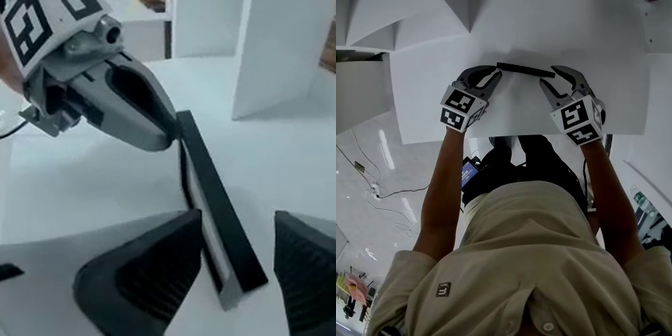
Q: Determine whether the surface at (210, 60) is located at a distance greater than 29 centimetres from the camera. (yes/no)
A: Yes
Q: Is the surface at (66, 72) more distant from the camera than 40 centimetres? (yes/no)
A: No
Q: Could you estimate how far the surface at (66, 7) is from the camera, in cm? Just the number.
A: 14.6
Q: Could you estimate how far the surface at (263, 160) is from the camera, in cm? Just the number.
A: 29.6
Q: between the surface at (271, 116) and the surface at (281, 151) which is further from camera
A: surface at (271, 116)
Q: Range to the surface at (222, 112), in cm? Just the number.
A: 36.9
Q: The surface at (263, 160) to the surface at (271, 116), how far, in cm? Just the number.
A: 11.2
